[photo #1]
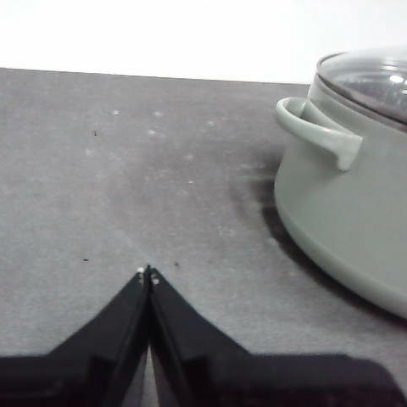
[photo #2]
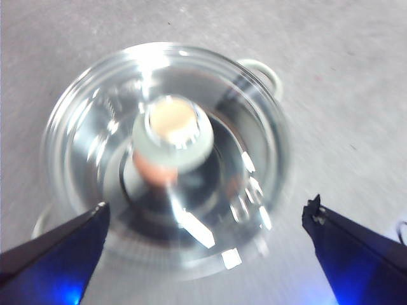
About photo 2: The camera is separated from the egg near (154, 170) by 27.0cm.
